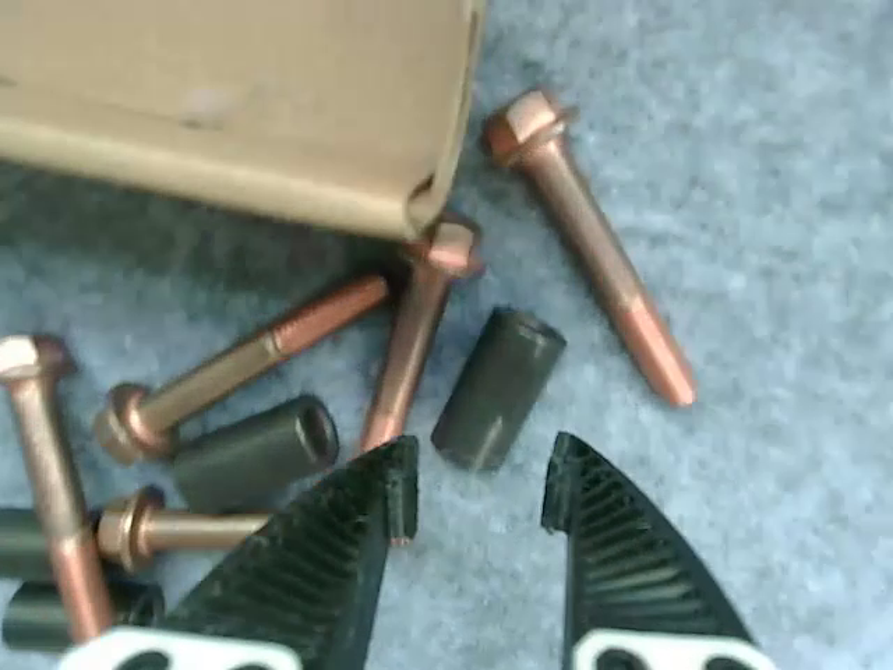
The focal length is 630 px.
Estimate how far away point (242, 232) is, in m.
0.139
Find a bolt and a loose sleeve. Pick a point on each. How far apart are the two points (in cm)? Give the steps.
Bolt: at (416, 337), depth: about 13.5 cm
Loose sleeve: at (498, 387), depth: about 13.7 cm
Gap in the image plane: about 2.1 cm
Depth gap = 13.7 - 13.5 = 0.2 cm
Distance = sqrt(gap in the image plane^2 + depth gap^2) = sqrt(2.1^2 + 0.2^2) = 2.1 cm
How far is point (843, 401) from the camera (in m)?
0.145
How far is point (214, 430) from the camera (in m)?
0.150
